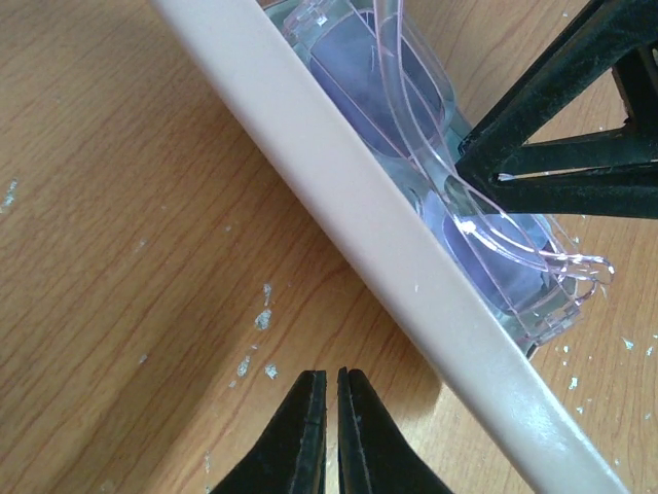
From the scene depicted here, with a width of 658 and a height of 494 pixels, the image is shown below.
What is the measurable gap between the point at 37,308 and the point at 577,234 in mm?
231

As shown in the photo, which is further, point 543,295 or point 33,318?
point 543,295

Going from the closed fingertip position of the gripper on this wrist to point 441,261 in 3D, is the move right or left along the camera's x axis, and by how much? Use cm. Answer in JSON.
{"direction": "right", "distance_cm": 2.3}

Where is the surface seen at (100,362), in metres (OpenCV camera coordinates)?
(-0.063, 0.032, 0.111)

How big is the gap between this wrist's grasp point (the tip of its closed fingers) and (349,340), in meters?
0.048

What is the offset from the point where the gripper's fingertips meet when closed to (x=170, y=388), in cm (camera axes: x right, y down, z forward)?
(-4.7, 0.6, 2.1)

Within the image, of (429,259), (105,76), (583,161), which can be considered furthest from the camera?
(583,161)

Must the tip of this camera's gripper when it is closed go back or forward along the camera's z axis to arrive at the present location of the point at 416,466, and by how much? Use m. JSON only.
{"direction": "back", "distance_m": 0.040}

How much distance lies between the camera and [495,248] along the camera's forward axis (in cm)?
13.9

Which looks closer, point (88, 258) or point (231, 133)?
point (88, 258)

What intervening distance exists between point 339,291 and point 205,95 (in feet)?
0.274

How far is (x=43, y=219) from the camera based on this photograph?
11.2 centimetres

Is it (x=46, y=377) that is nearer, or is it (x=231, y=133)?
(x=46, y=377)

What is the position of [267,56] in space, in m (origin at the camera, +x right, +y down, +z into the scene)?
(-0.011, -0.037, 0.077)

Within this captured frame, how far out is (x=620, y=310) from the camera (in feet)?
0.682

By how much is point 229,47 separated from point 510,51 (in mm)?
196

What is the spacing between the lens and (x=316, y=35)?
13.8 cm

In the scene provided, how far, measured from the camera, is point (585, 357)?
0.624 ft

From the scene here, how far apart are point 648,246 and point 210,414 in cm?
25.3

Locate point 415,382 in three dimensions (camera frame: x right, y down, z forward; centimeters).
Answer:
(3.4, 5.0, 15.0)

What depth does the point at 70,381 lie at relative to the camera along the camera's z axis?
0.107 meters

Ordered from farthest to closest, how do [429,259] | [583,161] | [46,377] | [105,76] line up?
[583,161] > [105,76] > [46,377] > [429,259]

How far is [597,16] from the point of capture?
92 millimetres

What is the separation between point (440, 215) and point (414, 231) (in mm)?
59

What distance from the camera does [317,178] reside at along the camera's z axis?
0.260 feet

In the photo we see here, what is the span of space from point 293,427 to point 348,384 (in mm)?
20

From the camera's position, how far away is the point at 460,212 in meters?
0.135
